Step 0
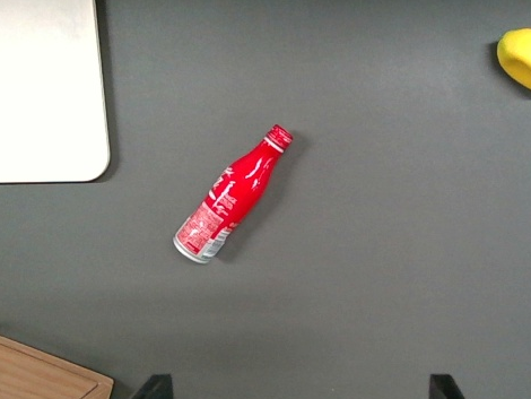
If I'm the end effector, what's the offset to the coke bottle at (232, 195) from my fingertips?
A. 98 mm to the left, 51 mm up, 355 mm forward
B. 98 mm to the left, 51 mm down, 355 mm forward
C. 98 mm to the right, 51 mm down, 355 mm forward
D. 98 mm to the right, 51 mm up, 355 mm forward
A
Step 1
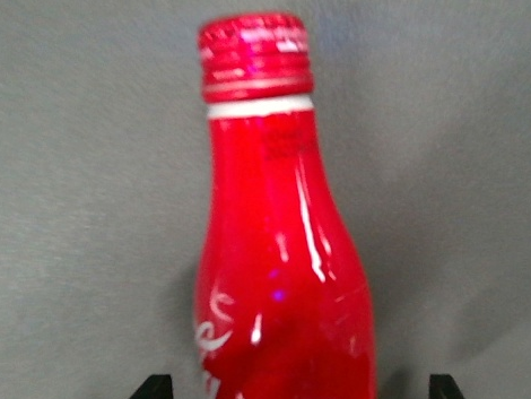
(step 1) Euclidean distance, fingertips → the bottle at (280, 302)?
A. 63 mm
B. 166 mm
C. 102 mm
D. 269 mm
A
